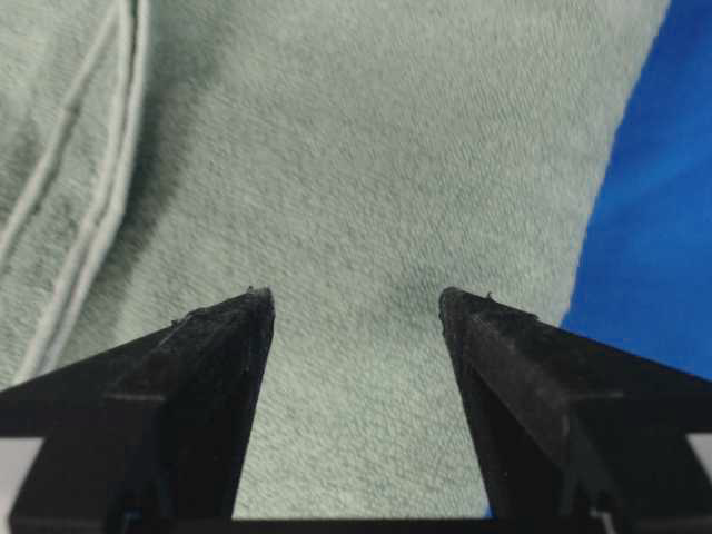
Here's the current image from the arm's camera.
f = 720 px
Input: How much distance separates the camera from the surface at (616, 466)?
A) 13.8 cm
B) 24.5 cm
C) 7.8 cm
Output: C
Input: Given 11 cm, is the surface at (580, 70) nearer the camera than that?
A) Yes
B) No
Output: B
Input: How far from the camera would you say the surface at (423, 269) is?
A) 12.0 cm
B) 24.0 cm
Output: B
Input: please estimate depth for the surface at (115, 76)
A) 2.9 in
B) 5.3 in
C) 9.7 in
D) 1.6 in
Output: C
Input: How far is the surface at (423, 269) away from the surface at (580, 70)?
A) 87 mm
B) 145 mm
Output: A
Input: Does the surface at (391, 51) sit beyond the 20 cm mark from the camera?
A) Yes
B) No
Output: A
